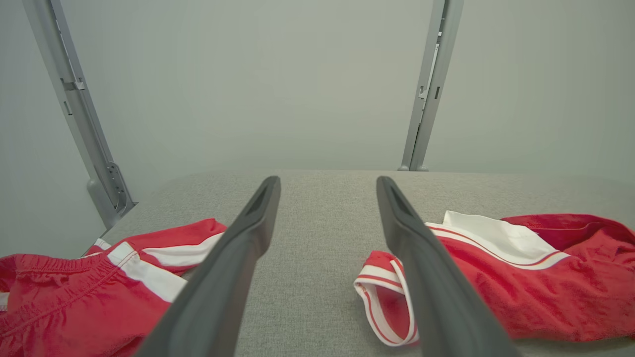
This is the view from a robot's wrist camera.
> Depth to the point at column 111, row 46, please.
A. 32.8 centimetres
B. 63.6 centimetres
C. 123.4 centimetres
B. 63.6 centimetres
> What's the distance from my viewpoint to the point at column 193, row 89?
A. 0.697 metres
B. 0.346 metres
A. 0.697 metres
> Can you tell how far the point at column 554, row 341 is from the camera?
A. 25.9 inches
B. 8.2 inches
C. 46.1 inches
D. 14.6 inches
B. 8.2 inches
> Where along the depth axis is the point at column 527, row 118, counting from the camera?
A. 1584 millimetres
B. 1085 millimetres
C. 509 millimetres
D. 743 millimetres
D. 743 millimetres
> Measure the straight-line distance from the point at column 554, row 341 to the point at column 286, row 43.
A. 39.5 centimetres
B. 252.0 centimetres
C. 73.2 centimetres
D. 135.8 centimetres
C. 73.2 centimetres
